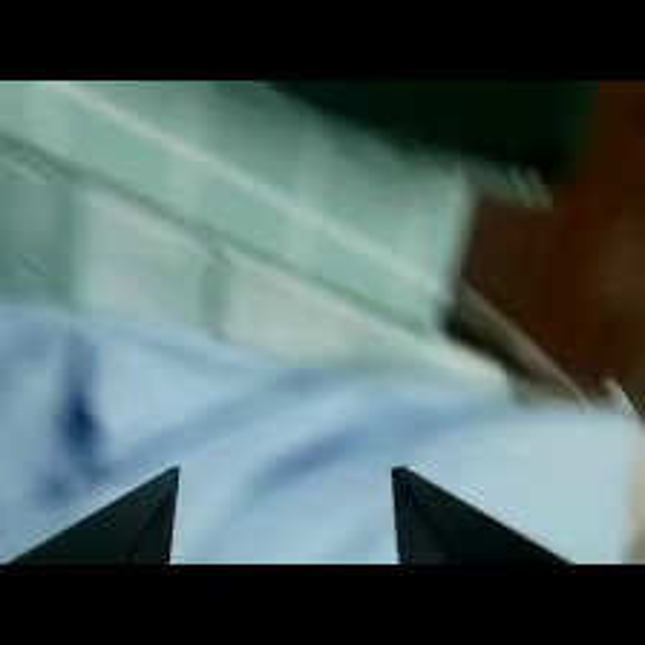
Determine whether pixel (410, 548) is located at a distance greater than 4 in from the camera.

Yes

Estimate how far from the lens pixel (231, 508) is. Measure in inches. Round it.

Around 14 in

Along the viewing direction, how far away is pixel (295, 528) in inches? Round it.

Around 15 in

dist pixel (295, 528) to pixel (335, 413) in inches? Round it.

Around 3 in

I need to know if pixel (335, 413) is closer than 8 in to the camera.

No

